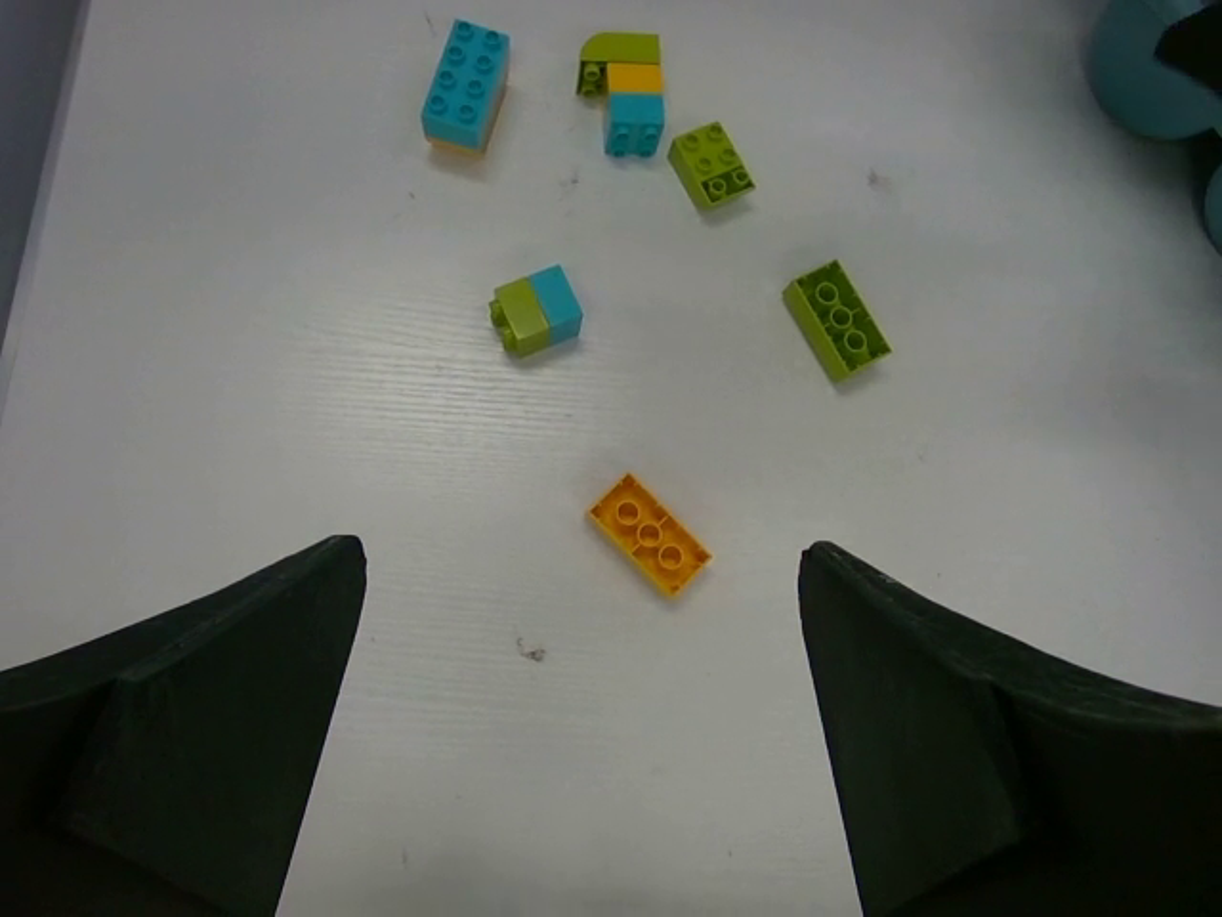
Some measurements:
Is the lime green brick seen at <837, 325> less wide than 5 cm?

yep

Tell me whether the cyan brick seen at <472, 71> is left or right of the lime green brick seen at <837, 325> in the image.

left

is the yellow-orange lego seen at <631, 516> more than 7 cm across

nope

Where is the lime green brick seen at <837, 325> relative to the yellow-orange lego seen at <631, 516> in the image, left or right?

right

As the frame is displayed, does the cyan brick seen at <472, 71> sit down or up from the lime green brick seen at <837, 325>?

up

